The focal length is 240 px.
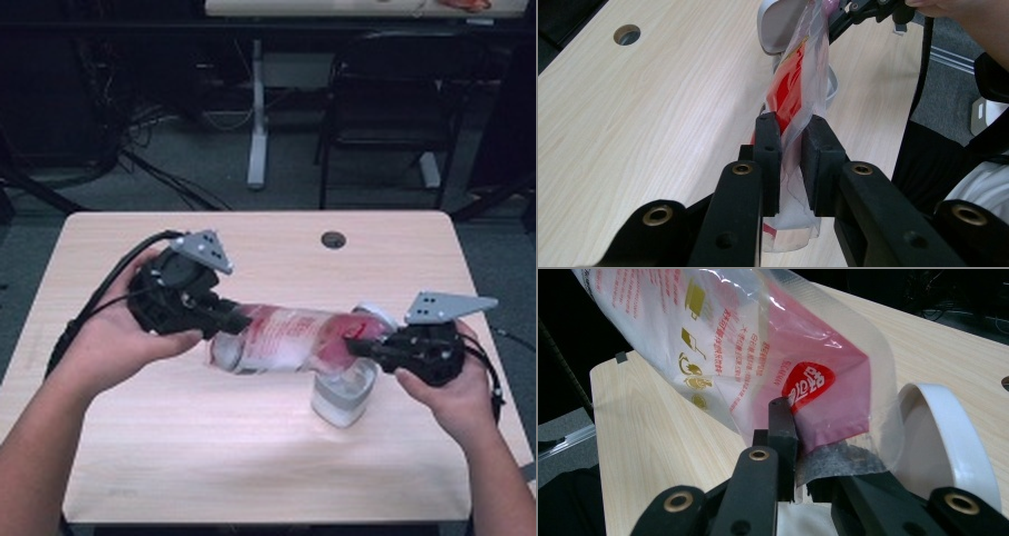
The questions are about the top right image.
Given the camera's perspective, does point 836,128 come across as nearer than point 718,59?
Yes

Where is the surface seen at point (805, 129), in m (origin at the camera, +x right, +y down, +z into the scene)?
(0.014, -0.002, 0.103)

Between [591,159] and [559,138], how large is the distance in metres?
0.07

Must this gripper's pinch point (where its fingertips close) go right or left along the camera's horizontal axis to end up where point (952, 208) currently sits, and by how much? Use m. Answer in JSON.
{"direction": "right", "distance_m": 0.037}

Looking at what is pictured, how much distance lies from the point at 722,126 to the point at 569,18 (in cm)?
150.5

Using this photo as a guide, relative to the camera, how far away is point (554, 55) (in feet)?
3.88

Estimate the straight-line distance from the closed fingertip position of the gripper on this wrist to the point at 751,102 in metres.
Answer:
0.29

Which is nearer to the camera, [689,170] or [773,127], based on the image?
[773,127]

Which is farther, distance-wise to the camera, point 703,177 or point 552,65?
point 552,65

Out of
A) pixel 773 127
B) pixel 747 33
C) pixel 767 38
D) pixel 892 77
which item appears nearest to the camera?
pixel 773 127

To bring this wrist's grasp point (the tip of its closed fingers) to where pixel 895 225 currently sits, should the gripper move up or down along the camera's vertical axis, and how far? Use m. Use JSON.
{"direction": "down", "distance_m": 0.019}

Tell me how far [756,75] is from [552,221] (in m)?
0.36

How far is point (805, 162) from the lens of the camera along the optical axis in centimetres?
10.0

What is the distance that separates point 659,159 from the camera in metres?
0.36

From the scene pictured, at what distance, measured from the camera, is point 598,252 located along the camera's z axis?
0.32 meters

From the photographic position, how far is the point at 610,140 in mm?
370

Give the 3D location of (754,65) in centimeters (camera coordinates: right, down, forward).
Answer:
(-3.4, -11.7, 42.1)

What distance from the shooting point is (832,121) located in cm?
38.5

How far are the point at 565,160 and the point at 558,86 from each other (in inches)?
5.45

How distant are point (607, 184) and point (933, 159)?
1.793ft

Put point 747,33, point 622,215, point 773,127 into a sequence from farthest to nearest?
point 747,33, point 622,215, point 773,127

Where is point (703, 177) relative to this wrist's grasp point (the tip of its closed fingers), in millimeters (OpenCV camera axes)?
(-111, 62, 241)

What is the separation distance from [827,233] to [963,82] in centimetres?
123.4

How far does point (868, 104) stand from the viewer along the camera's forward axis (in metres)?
0.40

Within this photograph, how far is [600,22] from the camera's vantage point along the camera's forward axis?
455 millimetres

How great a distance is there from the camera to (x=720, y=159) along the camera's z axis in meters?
0.36

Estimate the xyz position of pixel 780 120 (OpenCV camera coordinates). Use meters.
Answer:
(0.004, -0.006, 0.118)
